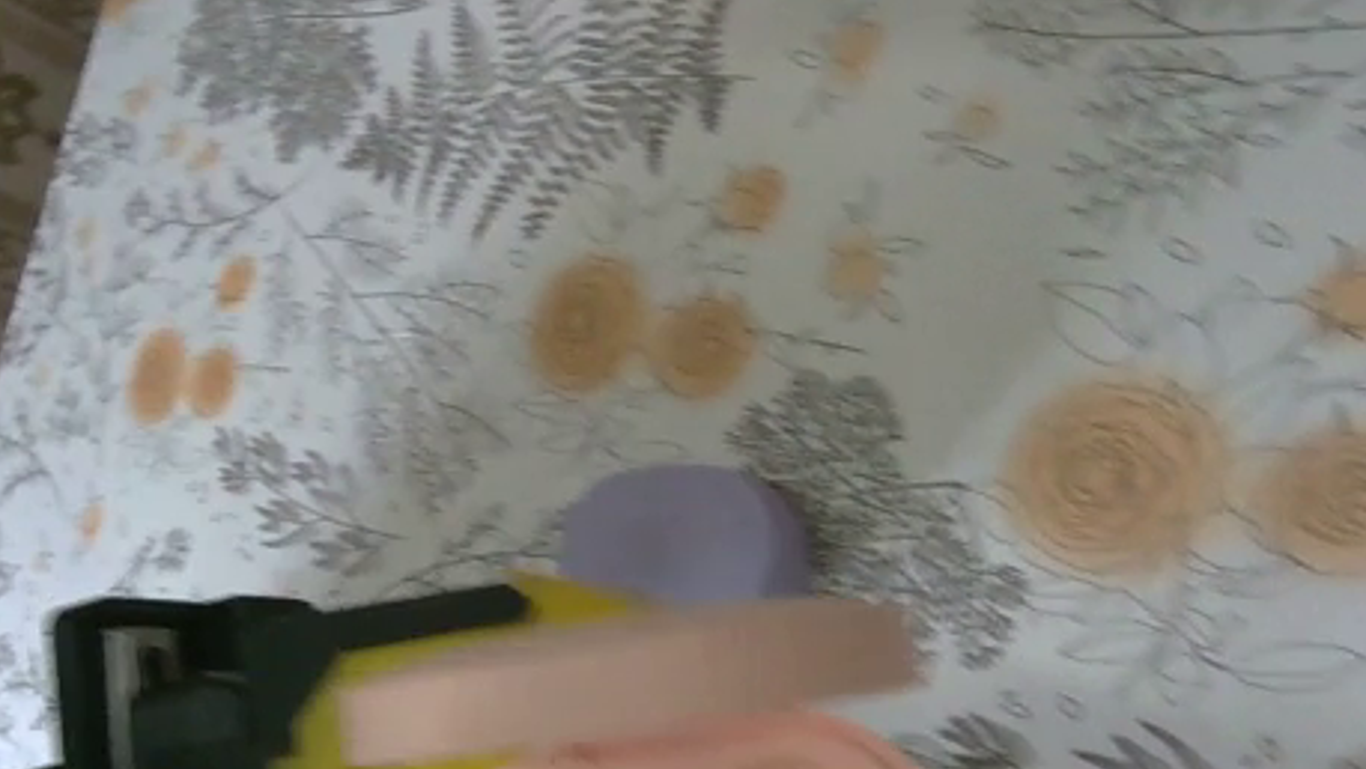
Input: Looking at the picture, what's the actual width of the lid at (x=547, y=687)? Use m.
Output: 0.010 m
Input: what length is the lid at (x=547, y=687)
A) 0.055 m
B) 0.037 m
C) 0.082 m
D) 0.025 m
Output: A
